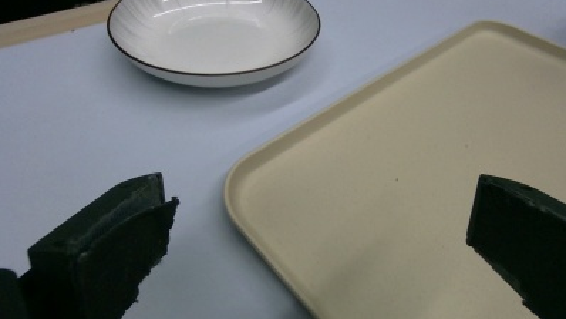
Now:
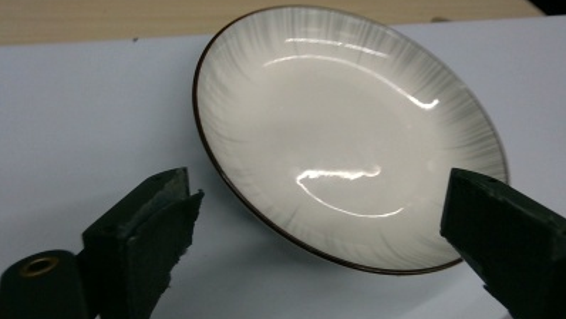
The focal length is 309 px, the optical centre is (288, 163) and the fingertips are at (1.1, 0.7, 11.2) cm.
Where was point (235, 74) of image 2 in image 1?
[139, 26]
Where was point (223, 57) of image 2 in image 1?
[126, 15]
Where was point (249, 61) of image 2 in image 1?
[145, 17]
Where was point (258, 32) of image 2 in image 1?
out of view
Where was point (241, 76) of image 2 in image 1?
[143, 27]
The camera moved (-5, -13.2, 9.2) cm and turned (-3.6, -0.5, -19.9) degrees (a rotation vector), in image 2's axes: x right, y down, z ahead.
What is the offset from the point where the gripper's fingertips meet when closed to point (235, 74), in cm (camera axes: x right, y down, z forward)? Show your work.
Match in image 1: (139, 26)
Lens distortion: small
Corrected for the turn = (139, 26) rotated by (3.6, 0.5, 19.9) degrees = (198, -41)
Shift in y = -41 - 74 = -115 px
Pixels from centre = -41 - 163 = -204 px
Depth = (focal length × move down - pixels from centre × move ahead) / shift = (309 × (-13.2) - (-204) × 9.2) / (-115) = (-4078.8 - (-1876.8)) / (-115) = -2202 / (-115) = 19.1 cm
Right of the camera = (x - centre x) × depth / focal length = (235 - 288) × 19.1 / 309 = -3.3 cm
Down from the camera = (y - centre y) × depth / focal length = (74 - 163) × 19.1 / 309 = -5.5 cm
From the fingertips = (right, down, depth) - fingertips = (-3.3, -5.5, 19.1) - (1.1, 0.7, 11.2) = (-4.4, -6.2, 7.9) cm
Between the fingers? no
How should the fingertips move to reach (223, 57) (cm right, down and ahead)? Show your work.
Match in image 1: (126, 15)
Lens distortion: small
Corrected for the turn = (126, 15) rotated by (3.6, 0.5, 19.9) degrees = (189, -57)
Shift in y = -57 - 57 = -114 px
Pixels from centre = -57 - 163 = -220 px
Depth = (focal length × move down - pixels from centre × move ahead) / shift = (309 × (-13.2) - (-220) × 9.2) / (-114) = (-4078.8 - (-2024)) / (-114) = -2054.8 / (-114) = 18.0 cm
Right of the camera = (x - centre x) × depth / focal length = (223 - 288) × 18.0 / 309 = -3.8 cm
Down from the camera = (y - centre y) × depth / focal length = (57 - 163) × 18.0 / 309 = -6.2 cm
From the fingertips = (right, down, depth) - fingertips = (-3.8, -6.2, 18.0) - (1.1, 0.7, 11.2) = (-4.9, -6.9, 6.8) cm
Between the fingers? no
